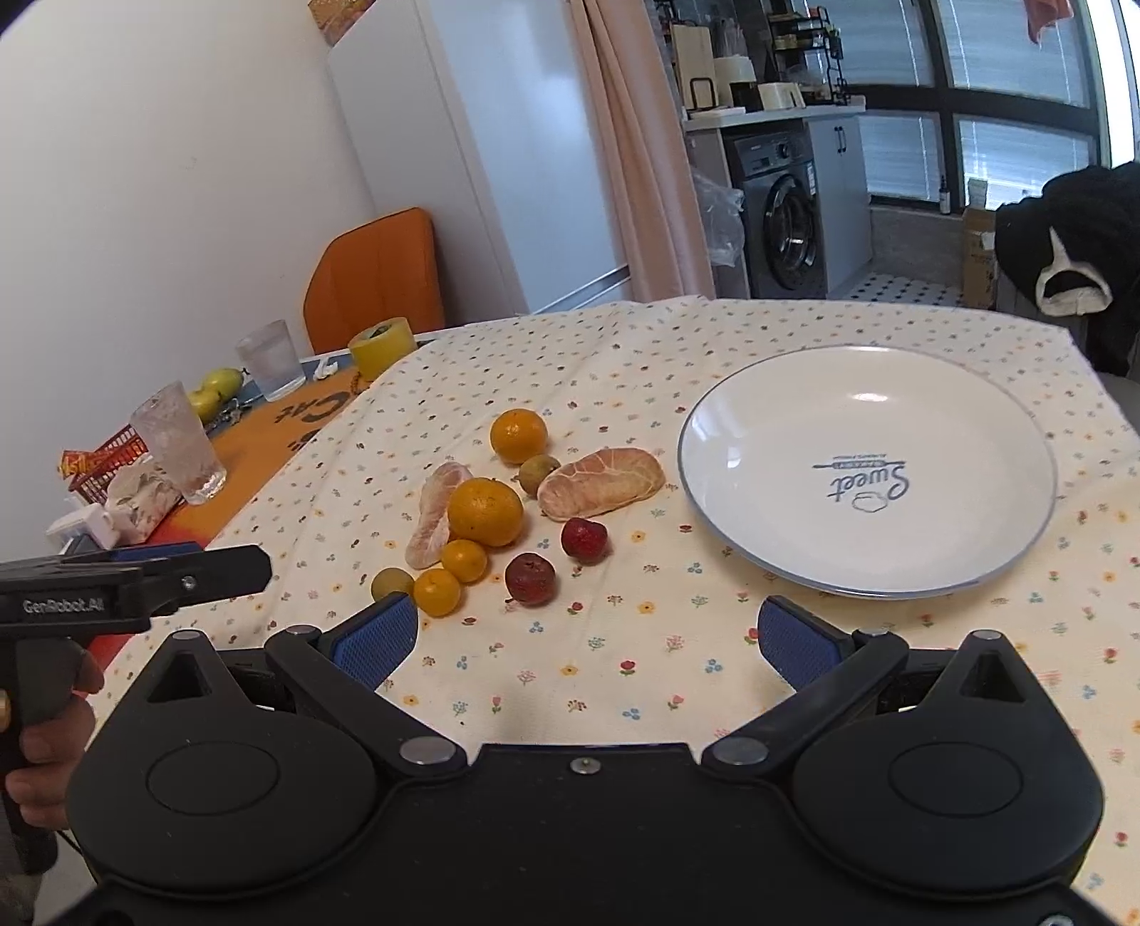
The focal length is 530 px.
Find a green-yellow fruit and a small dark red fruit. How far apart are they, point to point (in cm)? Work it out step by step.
Green-yellow fruit: at (227, 380), depth ~ 74.4 cm
Small dark red fruit: at (583, 538), depth ~ 26.6 cm
Offset across the image ~ 63.5 cm
Depth offset = 74.4 - 26.6 = 47.8 cm
Distance = sqrt(offset across the image**2 + depth offset**2) = sqrt(63.5**2 + 47.8**2) = 79.5 cm
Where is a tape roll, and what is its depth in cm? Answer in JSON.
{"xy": [385, 342], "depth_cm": 58.0}
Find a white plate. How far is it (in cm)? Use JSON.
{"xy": [856, 471], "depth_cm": 26.9}
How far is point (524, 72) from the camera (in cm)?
87.5
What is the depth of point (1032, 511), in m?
0.178
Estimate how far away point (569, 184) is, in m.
1.047
